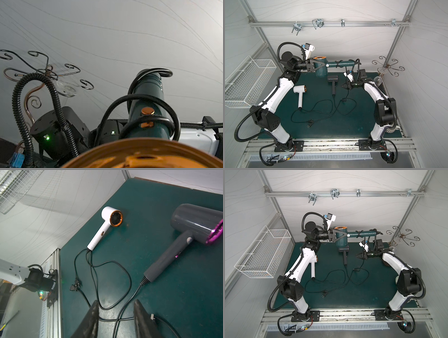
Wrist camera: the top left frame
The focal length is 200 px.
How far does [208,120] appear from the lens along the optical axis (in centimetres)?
40.1

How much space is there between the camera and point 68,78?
29.13 inches

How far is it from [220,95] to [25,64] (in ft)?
2.33

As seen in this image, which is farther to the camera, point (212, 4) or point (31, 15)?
point (31, 15)

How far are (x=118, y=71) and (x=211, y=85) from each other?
1.150ft

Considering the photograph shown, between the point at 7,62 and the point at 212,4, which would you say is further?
the point at 7,62

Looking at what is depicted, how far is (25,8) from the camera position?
69.3 centimetres

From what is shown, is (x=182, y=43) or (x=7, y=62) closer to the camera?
(x=182, y=43)

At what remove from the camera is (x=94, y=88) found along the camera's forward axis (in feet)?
2.46

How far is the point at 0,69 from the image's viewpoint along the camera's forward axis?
2.491 feet

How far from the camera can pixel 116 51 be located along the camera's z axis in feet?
2.31

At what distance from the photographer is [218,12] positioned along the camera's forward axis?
63.1 cm

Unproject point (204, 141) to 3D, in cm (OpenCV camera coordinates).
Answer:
(19.2, 11.1, 38.6)

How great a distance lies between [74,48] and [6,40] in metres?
0.22

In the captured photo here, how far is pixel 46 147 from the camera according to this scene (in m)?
0.33

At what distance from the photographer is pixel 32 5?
68.9 cm

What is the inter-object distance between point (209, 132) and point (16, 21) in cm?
65.3

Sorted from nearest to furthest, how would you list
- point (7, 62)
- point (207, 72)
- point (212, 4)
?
point (212, 4), point (207, 72), point (7, 62)

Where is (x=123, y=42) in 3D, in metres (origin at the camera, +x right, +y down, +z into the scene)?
(0.048, -0.132, 0.692)

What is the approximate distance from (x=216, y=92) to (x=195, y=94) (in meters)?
0.09

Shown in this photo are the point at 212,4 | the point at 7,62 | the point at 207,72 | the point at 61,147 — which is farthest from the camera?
the point at 7,62

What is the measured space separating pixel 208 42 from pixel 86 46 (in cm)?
42.2

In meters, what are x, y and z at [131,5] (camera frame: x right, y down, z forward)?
(0.068, -0.235, 0.656)
